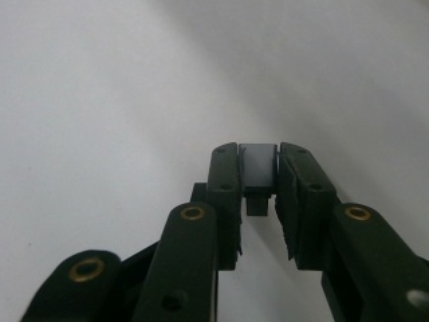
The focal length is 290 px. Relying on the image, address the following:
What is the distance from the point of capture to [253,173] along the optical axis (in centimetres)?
10.9

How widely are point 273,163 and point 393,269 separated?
6.2 cm

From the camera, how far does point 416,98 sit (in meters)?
0.130

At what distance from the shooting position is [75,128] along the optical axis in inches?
6.13

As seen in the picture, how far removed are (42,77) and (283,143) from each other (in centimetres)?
14.2

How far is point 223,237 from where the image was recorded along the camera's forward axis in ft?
0.261

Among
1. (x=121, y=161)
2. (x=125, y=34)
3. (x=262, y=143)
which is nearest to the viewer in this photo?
(x=262, y=143)

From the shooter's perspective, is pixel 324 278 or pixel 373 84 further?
pixel 373 84

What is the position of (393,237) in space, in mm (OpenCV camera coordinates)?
(39, 17, 61)

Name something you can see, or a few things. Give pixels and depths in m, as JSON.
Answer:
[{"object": "small grey rectangular block", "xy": [258, 166], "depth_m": 0.110}]

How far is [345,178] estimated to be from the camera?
0.408 ft

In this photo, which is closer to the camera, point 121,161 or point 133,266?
point 133,266

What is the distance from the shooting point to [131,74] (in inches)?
6.33

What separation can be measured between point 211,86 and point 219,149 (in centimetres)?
5.1

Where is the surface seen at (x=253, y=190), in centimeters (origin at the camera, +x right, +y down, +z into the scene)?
(1.4, 1.1, 10.5)

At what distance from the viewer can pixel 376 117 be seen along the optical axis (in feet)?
0.427

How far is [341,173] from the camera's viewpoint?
0.125 metres

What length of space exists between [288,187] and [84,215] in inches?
3.91
